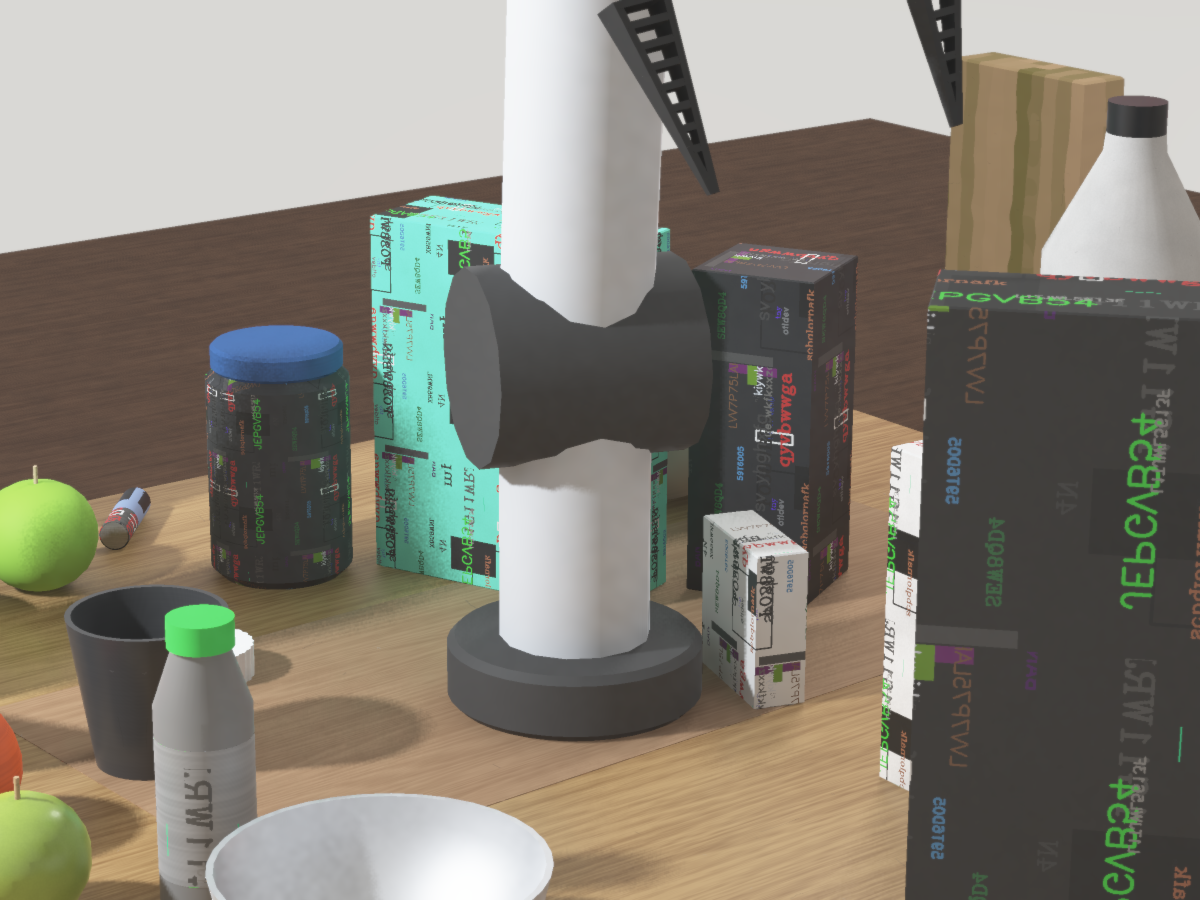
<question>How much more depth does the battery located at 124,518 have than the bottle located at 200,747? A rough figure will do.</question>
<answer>49 centimeters.</answer>
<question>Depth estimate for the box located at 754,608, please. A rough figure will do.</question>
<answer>153 centimeters.</answer>
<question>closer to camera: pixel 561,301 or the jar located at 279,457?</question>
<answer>Pixel 561,301.</answer>
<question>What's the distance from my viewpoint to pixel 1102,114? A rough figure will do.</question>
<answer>483 centimeters.</answer>
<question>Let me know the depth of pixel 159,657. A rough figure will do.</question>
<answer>143 centimeters.</answer>
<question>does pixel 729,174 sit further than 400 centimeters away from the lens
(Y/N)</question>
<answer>Y.</answer>
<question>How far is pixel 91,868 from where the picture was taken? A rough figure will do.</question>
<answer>136 centimeters.</answer>
